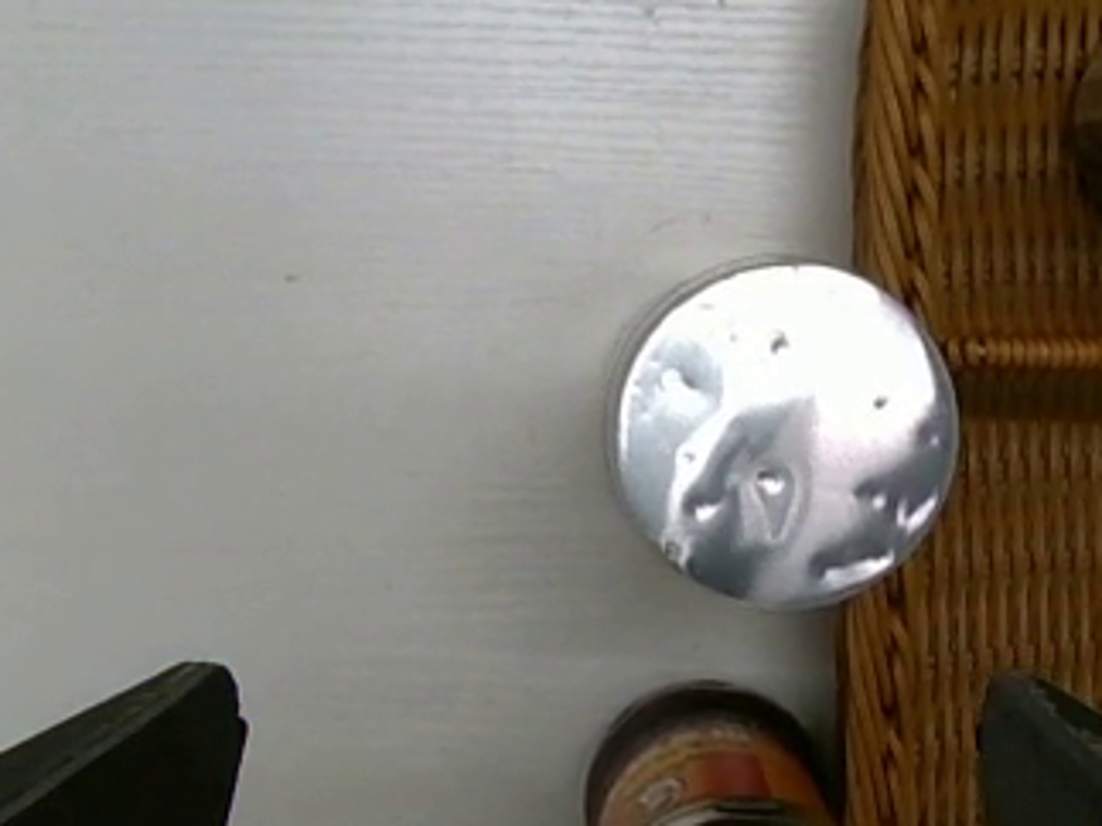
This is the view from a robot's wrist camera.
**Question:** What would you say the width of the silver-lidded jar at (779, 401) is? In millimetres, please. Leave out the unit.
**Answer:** 57

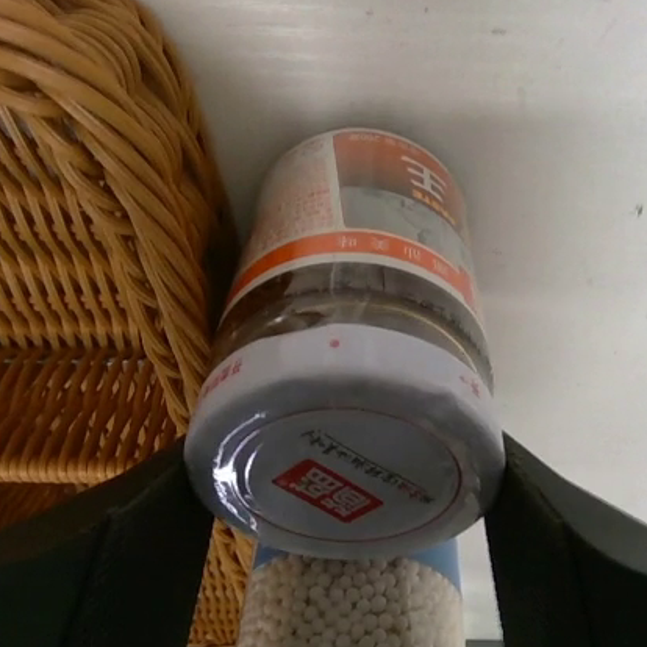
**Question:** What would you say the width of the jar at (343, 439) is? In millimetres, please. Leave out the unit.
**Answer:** 56

